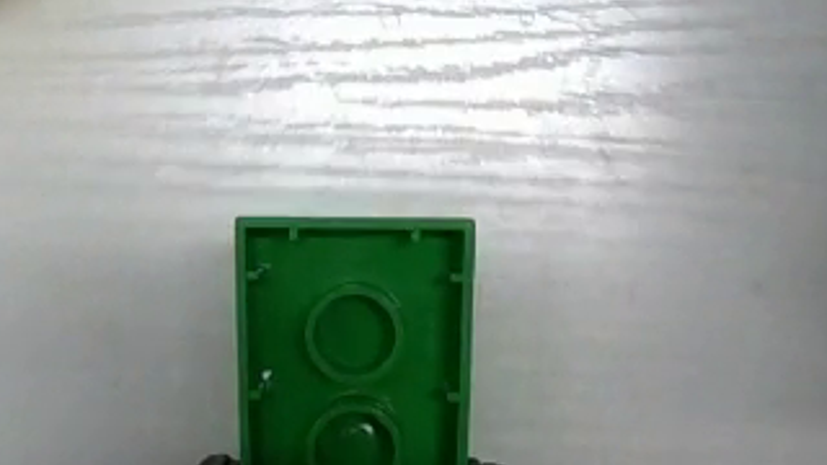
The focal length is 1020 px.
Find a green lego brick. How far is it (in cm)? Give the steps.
Position in the image: (352, 308)
Endpoints: (244, 445), (466, 445)
Size in the image = 466 - 244 = 222 px
Real size ~ 3.1 cm
Depth = focal length * real size / size in the image = 1020 * 3.1 / 222 = 14.2 cm
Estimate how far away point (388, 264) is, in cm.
13.8
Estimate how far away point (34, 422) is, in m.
0.171
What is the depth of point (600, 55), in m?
0.165
